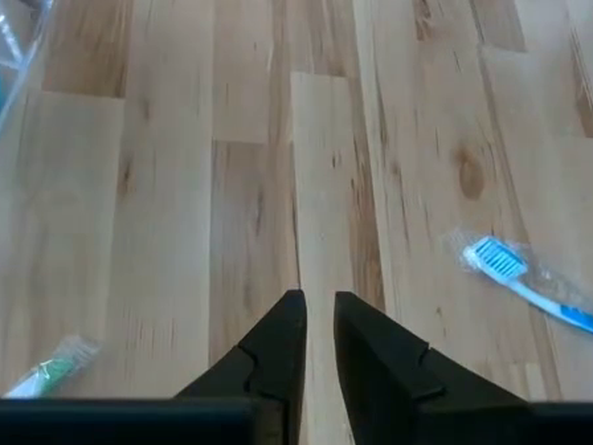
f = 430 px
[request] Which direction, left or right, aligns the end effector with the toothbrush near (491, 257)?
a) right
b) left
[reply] a)
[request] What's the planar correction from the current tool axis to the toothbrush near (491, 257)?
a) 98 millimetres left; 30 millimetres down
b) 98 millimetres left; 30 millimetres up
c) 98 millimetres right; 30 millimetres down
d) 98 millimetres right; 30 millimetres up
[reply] c)
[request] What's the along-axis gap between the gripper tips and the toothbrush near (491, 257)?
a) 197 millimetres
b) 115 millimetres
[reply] b)
